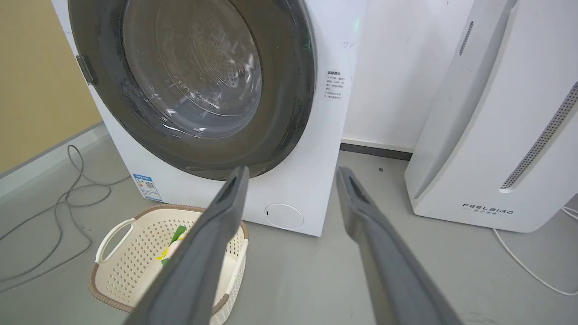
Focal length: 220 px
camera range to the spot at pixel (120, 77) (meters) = 0.459
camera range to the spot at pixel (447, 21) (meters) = 0.680
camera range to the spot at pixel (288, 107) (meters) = 0.376
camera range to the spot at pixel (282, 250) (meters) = 0.641
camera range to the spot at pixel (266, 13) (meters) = 0.310
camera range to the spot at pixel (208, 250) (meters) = 0.068
